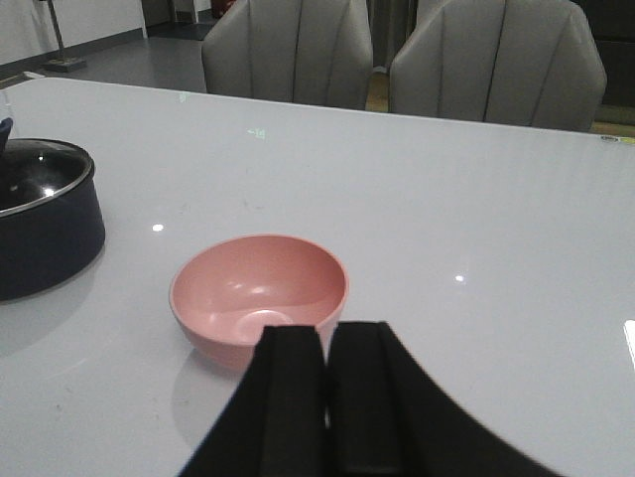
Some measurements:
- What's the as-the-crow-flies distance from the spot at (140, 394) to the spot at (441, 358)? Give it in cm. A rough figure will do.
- 23 cm
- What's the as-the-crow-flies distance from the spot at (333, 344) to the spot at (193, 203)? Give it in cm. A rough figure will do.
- 52 cm
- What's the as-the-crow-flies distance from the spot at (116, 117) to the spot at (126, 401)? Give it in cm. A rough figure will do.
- 63 cm
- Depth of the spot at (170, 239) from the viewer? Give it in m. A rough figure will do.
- 0.53 m
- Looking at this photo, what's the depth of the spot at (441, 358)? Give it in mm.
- 386 mm
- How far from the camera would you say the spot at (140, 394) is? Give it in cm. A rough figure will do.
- 35 cm
